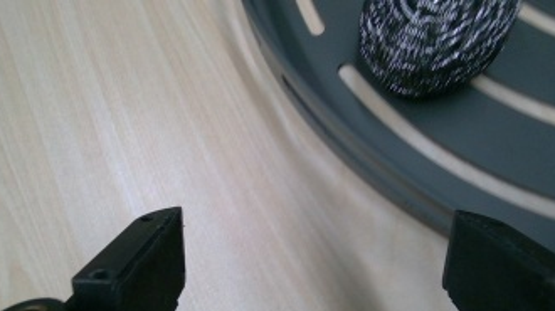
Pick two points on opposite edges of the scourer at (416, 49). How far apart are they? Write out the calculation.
Physical size ≈ 5.6 cm
Edges: (359, 49), (500, 49)
Size in the image = 500 - 359 = 141 px
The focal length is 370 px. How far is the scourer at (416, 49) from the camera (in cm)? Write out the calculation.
Depth = focal length · physical size / size in the image = 370 · 5.6 / 141 = 14.7 cm
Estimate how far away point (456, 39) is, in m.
0.134
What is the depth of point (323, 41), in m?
0.183
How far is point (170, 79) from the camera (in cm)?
19.3
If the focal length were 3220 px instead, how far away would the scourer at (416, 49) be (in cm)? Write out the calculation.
Depth = focal length · physical size / size in the image = 3220 · 5.6 / 141 = 127.9 cm
